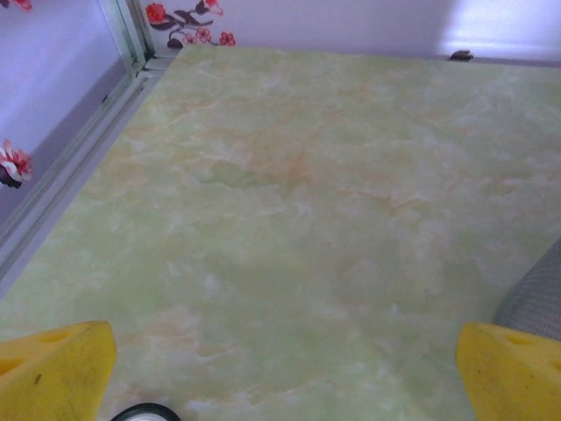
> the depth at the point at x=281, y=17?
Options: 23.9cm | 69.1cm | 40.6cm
40.6cm
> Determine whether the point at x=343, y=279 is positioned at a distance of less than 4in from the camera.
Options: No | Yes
No
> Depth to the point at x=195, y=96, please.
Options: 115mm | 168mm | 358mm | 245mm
358mm
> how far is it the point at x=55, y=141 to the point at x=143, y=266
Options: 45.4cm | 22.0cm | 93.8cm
22.0cm
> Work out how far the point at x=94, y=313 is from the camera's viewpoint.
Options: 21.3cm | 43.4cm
21.3cm
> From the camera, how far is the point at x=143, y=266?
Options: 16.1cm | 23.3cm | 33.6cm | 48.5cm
23.3cm
